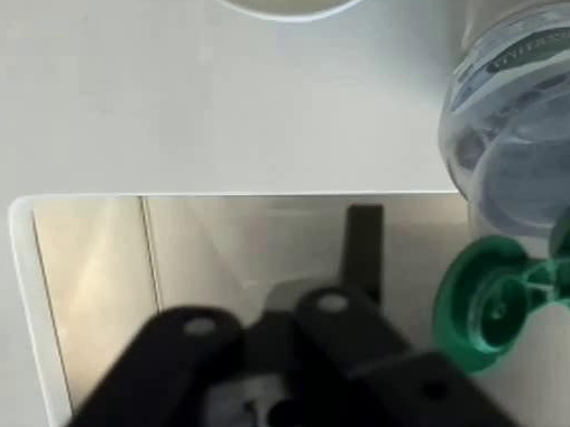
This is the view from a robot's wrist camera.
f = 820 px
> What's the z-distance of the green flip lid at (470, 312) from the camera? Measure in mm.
164
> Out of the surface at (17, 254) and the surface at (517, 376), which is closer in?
surface at (17, 254)
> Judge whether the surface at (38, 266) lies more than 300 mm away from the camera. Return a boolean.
true
